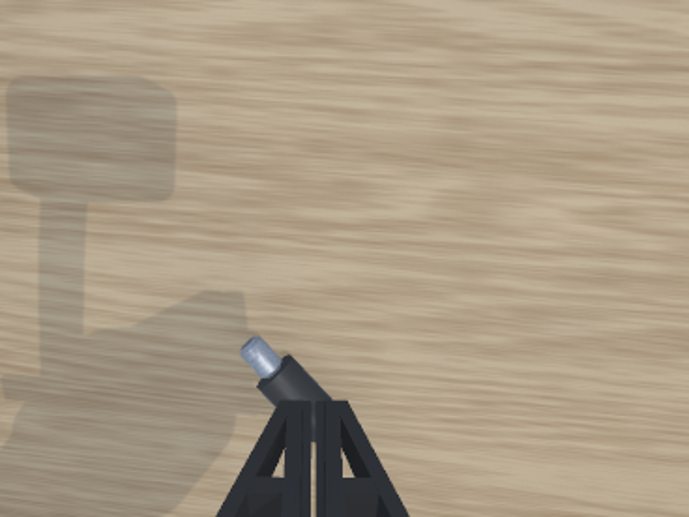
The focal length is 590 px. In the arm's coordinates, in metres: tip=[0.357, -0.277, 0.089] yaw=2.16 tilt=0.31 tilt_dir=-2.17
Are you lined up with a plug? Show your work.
Plug: at (281, 377)
Going straight down, the gripper lands at: (346, 265)
Error right in the image: about -0.020 m
Error up in the image: about -0.036 m
Image right, in the arm's axes = (cos(yaw), sin(yaw)) = (cos(2.16), sin(2.16)) = (-0.556, 0.831)
Image up, in the arm's axes = (-sin(yaw), cos(yaw)) = (-0.831, -0.556)
Move = error right * image right + error up * image up = -0.020 * (-0.556, 0.831) + (-0.036) * (-0.831, -0.556) = (0.041, 0.003) m
Target = tip + move = (0.357, -0.277) + (0.041, 0.003) = (0.398, -0.274) m
Distance to move = sqrt(0.041^2 + 0.003^2) = 0.041 m
Lined up (within 0.02 m)? 0.041 >= 0.02, so no
